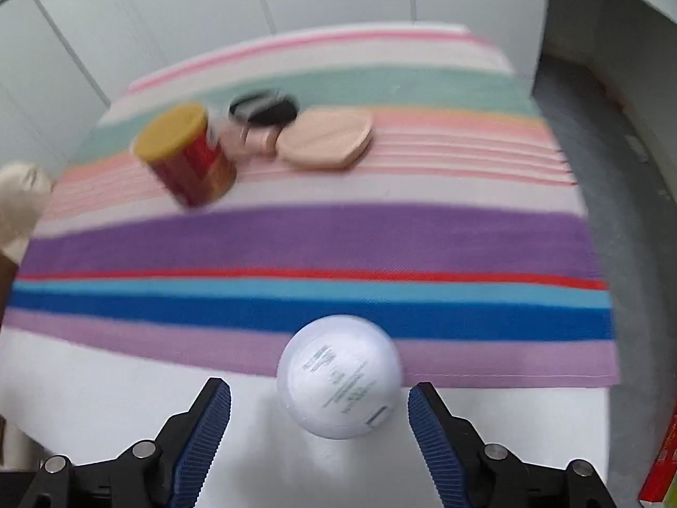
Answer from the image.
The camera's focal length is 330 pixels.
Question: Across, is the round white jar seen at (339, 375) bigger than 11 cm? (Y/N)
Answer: N

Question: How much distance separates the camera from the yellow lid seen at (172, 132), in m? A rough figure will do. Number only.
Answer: 0.18

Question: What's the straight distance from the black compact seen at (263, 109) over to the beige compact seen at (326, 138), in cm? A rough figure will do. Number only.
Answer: 5

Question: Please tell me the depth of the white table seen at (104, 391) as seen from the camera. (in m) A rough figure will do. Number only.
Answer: 0.19

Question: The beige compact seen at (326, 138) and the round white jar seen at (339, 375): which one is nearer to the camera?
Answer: round white jar

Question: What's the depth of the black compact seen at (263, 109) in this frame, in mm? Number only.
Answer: 208

